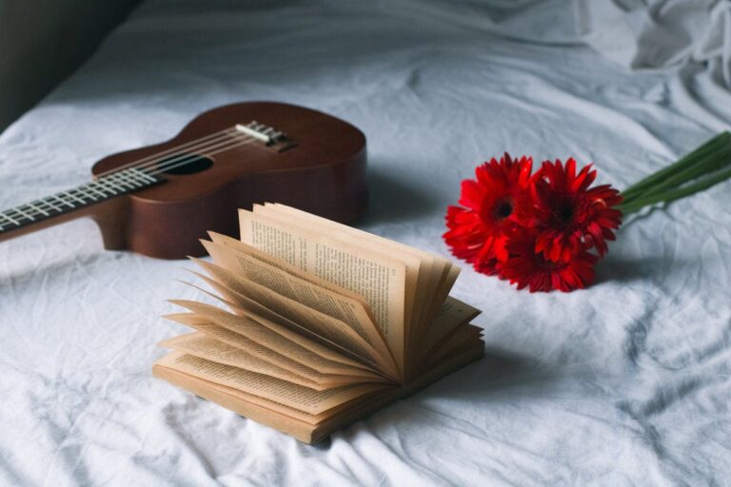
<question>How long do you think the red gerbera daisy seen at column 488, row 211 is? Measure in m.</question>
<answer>0.10 meters.</answer>
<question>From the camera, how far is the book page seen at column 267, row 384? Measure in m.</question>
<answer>Maybe 1.05 meters.</answer>
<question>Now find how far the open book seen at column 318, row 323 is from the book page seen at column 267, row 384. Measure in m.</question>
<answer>About 0.06 meters, straight-line.</answer>
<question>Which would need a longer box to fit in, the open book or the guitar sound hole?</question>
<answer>the open book</answer>
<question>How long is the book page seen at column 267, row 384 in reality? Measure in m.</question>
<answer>It's about 0.16 meters long.</answer>
